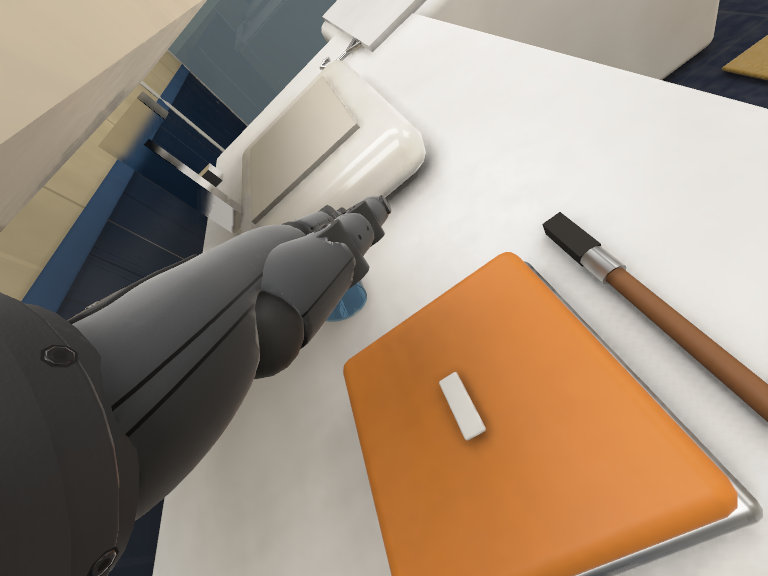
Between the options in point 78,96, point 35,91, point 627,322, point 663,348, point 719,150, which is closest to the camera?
point 35,91

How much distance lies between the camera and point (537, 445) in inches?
8.41

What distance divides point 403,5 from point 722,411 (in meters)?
1.210

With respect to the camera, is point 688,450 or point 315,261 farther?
point 688,450

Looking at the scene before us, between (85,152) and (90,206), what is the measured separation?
0.931 feet

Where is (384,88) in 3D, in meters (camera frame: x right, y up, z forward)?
(0.001, 0.510, 0.812)

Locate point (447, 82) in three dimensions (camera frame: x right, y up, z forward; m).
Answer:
(0.130, 0.421, 0.651)

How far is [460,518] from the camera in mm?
219

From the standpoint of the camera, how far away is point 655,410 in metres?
0.191

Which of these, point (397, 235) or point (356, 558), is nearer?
point (356, 558)

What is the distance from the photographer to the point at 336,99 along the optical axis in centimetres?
68.3

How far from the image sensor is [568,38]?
109.7 cm

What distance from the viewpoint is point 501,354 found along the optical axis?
255 mm

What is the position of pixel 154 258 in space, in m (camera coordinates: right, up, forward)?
(-0.774, 0.099, 1.070)

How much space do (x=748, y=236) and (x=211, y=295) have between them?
39.7 cm

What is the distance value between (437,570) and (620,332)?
0.242m

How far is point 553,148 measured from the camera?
1.384 ft

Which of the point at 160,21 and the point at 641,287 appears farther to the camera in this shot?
the point at 160,21

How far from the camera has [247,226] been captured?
66.4 cm

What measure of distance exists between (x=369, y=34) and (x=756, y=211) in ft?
3.670

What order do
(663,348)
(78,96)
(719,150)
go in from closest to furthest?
(78,96) < (663,348) < (719,150)

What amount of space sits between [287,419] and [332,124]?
0.545m

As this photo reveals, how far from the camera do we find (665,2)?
111.0 centimetres
